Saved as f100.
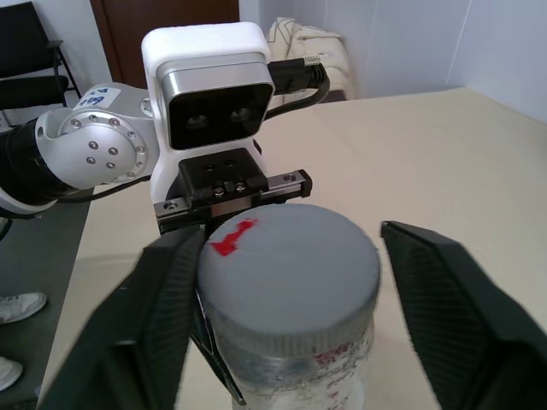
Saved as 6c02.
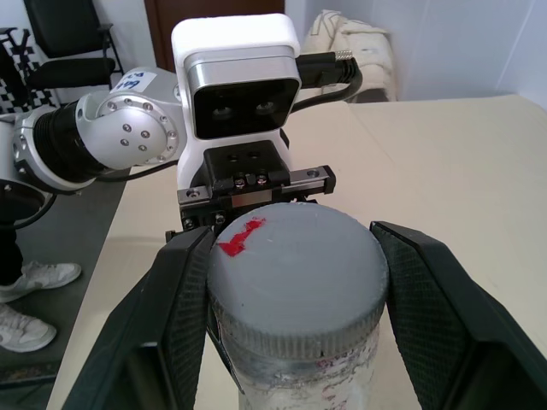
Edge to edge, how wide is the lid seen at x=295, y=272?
0.045m.
